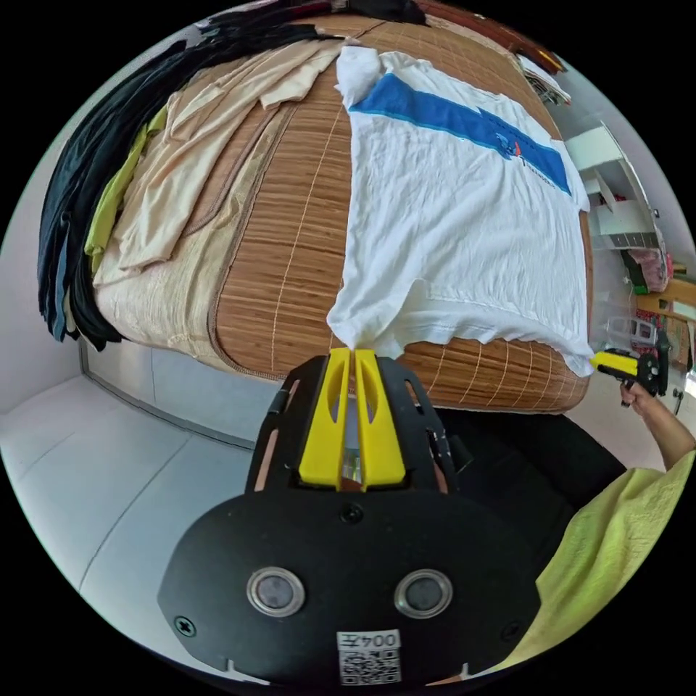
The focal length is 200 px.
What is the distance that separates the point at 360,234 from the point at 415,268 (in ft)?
0.27

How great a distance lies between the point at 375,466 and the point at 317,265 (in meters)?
0.23

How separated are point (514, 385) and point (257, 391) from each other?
107.4 centimetres

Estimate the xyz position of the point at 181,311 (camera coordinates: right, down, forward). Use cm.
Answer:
(-22.7, -5.8, 21.3)

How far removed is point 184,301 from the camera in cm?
21.1

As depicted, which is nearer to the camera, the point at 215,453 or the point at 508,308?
the point at 508,308

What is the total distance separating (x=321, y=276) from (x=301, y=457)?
0.701 feet

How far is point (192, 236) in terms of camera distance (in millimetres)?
210

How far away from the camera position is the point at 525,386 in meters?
0.28

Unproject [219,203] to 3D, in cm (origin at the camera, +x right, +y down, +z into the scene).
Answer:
(-19.4, -22.2, 21.2)

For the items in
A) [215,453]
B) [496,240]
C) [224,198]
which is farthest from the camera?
[215,453]

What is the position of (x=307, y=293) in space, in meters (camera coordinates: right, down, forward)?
(-0.052, -0.073, 0.231)

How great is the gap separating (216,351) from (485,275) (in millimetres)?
399

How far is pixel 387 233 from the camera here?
238 mm

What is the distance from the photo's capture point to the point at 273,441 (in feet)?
0.23

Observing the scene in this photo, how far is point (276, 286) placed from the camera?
22.7 centimetres

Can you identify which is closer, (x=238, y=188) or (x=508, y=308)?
(x=238, y=188)

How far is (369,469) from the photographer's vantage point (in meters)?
0.06

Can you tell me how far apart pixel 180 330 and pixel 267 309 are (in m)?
0.14

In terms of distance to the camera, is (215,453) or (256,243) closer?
(256,243)

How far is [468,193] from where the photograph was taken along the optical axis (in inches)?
9.37

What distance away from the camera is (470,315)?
0.22 metres

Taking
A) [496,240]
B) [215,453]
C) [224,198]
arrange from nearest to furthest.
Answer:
[224,198], [496,240], [215,453]
